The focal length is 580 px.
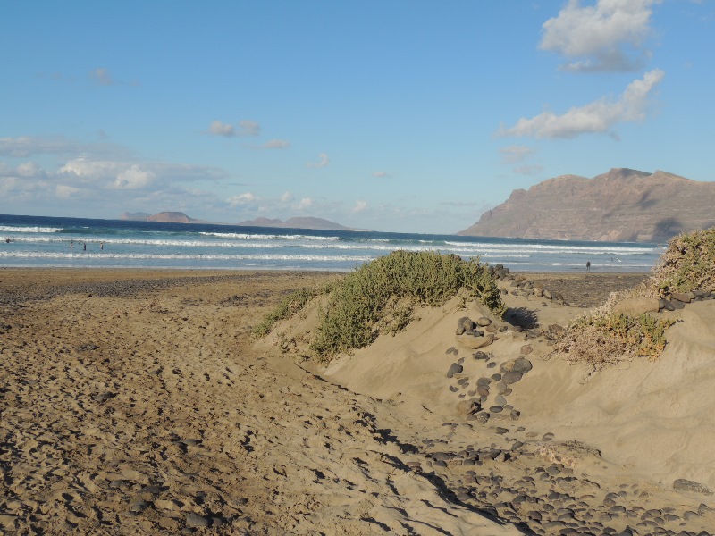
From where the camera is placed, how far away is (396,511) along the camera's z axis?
4445 millimetres

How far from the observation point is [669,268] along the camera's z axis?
870 cm

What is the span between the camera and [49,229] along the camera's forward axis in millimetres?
74188

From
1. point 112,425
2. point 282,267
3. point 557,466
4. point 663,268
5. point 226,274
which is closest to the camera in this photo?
point 557,466

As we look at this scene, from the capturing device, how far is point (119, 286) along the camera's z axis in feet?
69.2

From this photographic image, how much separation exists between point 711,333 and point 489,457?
3.11 metres

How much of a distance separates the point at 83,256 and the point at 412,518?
38.8 metres

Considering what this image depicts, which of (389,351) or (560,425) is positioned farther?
(389,351)

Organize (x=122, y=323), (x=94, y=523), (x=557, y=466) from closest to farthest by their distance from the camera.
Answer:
1. (x=94, y=523)
2. (x=557, y=466)
3. (x=122, y=323)

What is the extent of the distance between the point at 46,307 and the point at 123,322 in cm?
337

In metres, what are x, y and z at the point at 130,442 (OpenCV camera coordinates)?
(-2.34, 1.80, 5.93)

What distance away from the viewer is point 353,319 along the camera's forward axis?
9.53m

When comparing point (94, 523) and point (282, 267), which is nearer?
point (94, 523)

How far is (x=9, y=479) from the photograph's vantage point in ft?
15.9

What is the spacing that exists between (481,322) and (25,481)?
19.8 ft

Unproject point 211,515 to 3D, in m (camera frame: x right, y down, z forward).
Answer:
(-1.13, 1.90, 4.43)

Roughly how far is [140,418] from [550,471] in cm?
457

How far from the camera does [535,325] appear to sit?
9922 millimetres

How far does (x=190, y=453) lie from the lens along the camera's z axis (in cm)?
572

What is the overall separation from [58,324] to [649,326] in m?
11.6

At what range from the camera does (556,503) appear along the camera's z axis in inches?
184

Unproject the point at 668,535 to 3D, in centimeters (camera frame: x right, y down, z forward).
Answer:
(220, 189, 406)

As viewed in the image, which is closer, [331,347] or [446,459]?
[446,459]
